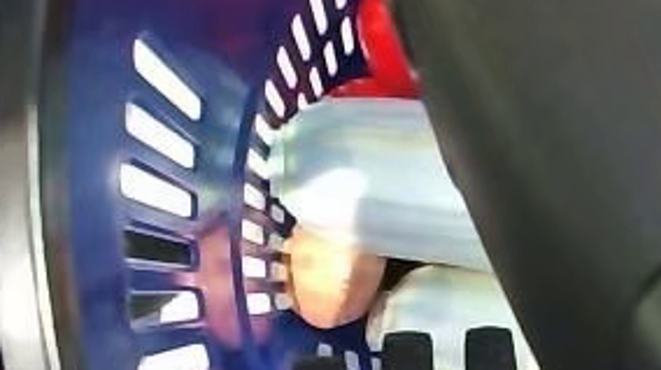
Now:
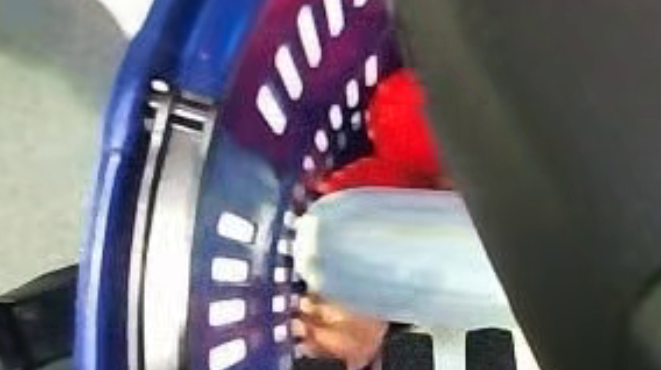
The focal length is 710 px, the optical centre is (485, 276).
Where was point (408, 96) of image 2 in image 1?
out of view
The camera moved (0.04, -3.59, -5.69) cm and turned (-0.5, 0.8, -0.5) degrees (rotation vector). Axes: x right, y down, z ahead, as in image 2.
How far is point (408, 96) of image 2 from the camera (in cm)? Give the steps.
In image 1: out of view, so can't triangulate
Depth ≈ 36.5 cm
